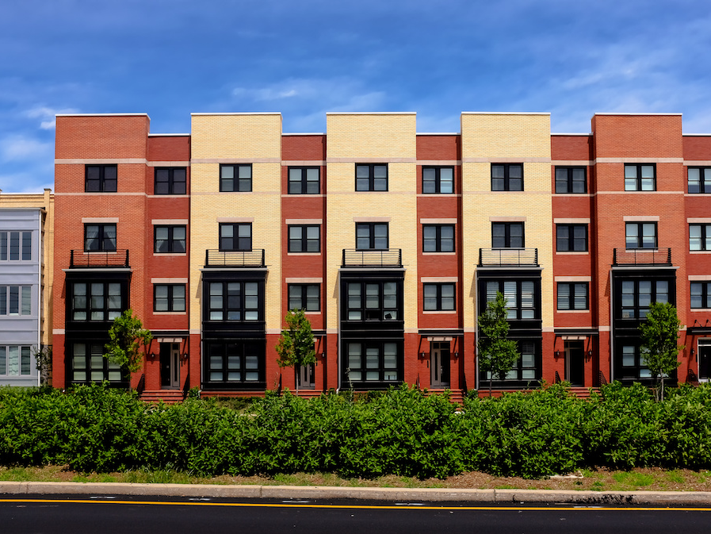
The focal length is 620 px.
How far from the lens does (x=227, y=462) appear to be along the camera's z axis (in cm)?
1378

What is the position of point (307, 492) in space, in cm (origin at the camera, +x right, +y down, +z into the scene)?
(-98, 459, 1271)

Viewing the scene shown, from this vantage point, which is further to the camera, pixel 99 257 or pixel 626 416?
pixel 99 257

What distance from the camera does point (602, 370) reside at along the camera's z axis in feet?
115

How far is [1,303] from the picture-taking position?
124 ft

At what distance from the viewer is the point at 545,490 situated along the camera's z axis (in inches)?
490

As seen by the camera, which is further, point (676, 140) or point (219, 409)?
point (676, 140)

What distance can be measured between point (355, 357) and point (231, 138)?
1442cm

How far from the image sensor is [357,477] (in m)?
13.4

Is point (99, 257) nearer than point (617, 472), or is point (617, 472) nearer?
point (617, 472)

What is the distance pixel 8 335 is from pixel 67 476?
27454mm

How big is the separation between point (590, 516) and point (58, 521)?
32.1 ft

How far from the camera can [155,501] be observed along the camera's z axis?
12.7 metres

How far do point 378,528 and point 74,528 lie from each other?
5.35 meters

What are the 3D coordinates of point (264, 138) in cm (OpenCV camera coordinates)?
(-524, -740, 3597)

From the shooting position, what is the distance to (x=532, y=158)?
35.6 metres

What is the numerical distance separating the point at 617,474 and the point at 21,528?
1169cm

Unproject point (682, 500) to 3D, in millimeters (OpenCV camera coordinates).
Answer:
(6519, 4640, 12208)

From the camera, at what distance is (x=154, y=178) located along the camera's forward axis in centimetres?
3643

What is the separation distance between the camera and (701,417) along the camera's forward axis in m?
13.8

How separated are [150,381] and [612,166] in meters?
29.1
